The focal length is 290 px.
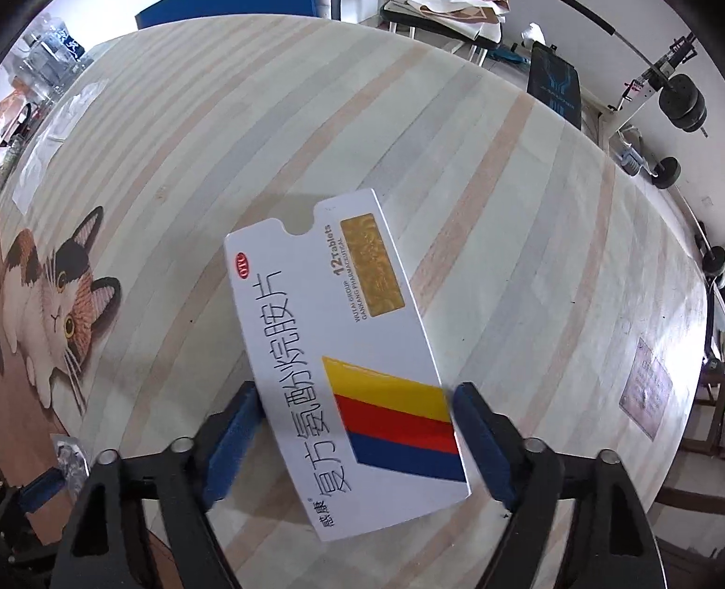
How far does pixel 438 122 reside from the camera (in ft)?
0.45

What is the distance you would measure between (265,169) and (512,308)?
13.5cm

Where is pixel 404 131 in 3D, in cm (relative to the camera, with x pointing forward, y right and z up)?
(13.4, 2.2, 8.6)

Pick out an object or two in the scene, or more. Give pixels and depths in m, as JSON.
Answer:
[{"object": "white medicine box", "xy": [346, 366], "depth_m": 0.101}]

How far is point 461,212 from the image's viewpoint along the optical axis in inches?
4.97

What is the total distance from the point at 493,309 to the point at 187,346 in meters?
0.14

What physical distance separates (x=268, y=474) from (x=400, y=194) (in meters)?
0.14

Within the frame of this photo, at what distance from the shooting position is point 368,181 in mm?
128

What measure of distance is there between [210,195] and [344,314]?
9.5cm

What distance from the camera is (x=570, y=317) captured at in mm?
118

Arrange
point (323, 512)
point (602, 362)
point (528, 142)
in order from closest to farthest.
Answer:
point (323, 512) → point (602, 362) → point (528, 142)

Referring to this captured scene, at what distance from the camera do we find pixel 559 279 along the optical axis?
12.1 cm

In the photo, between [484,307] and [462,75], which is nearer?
[484,307]

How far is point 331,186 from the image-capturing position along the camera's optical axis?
12.8 cm

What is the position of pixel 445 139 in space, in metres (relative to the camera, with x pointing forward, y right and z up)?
(0.134, 0.044, 0.083)

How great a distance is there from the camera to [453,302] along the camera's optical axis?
0.390 ft

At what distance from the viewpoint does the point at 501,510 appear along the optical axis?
0.333 feet

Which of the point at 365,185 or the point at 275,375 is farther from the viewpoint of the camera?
the point at 365,185
